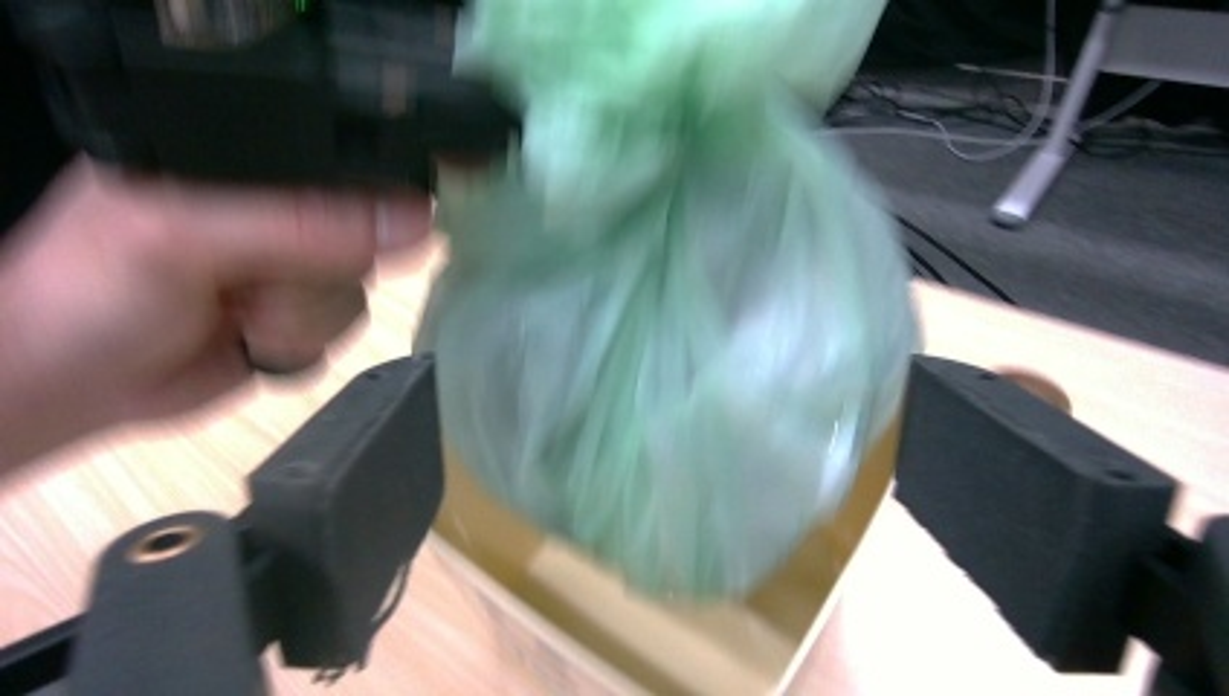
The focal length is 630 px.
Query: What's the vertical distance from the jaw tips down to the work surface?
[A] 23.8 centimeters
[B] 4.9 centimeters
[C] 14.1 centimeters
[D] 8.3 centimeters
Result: A
